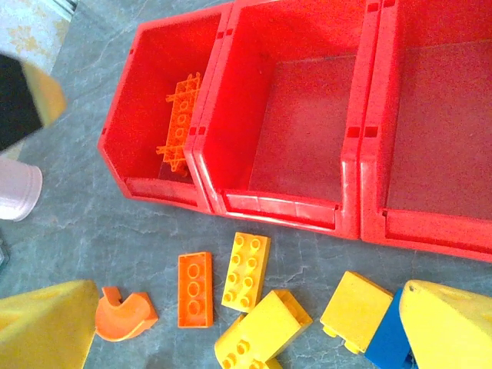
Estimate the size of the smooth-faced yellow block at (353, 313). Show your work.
True span ≈ 4.0 cm
Edges: (341, 337), (371, 281)
Apparent span = sqrt((371 - 341)^2 + (337 - 281)^2) = 64 px
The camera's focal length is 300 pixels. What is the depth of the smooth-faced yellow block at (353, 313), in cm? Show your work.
Depth = focal length * true span / apparent span = 300 * 4.0 / 64 = 18.8 cm
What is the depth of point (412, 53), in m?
0.25
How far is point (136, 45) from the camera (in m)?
0.31
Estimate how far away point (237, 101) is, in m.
0.26
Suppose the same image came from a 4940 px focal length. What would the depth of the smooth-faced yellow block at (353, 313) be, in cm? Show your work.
Depth = focal length * true span / apparent span = 4940 * 4.0 / 64 = 308.8 cm
